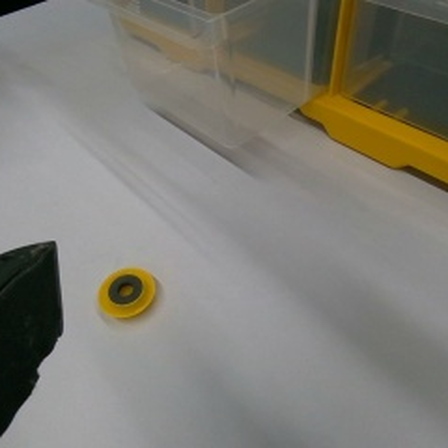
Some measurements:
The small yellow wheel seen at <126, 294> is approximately 29 millimeters in width.
